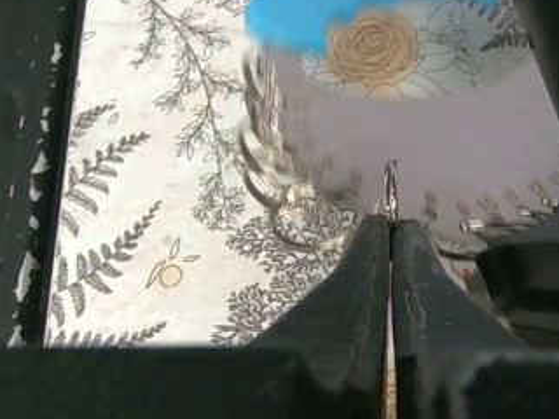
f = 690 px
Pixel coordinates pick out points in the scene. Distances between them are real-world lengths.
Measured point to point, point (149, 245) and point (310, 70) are 0.088 m apart.
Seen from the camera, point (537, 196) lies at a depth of 0.229 m.
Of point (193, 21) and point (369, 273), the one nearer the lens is point (369, 273).
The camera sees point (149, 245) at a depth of 0.239 m.
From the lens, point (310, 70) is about 0.264 m away.
